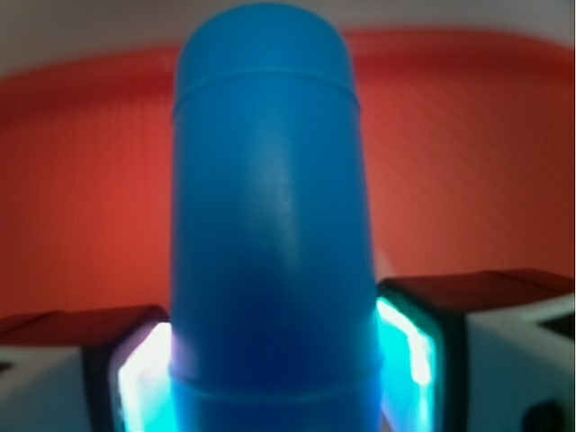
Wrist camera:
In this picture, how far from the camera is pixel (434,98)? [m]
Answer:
0.15 meters.
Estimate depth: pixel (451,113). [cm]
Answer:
Roughly 15 centimeters.
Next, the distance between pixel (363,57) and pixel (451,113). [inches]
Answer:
Looks like 2 inches.
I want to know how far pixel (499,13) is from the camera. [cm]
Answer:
Pixel (499,13) sits about 13 centimeters away.
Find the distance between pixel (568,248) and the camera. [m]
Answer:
Roughly 0.14 meters.
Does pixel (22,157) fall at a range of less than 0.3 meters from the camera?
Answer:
Yes
